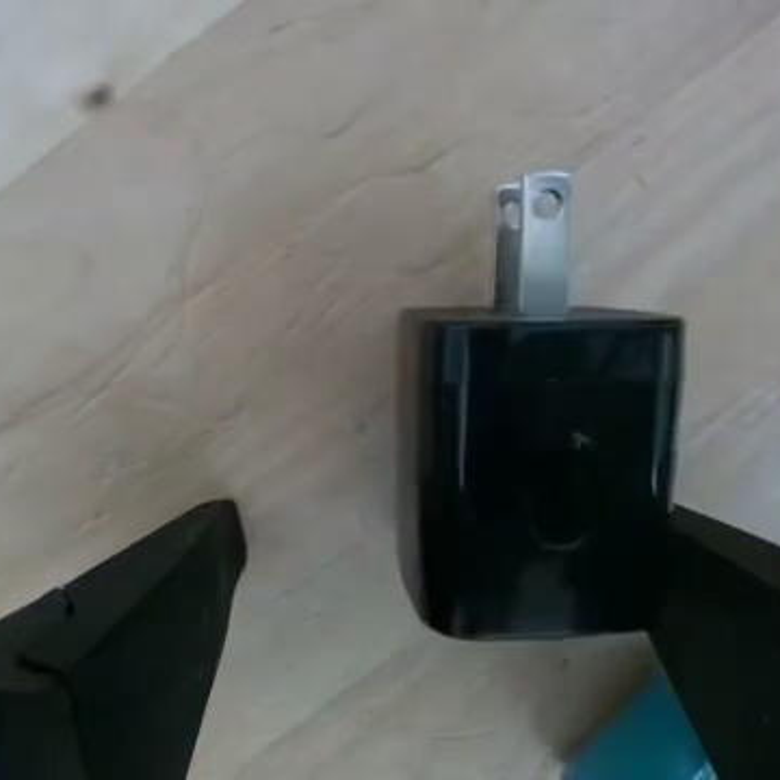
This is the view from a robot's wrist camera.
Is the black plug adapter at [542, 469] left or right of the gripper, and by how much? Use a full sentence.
The side-to-side move that centers the gripper on the black plug adapter at [542, 469] is 1.1 centimetres to the right.
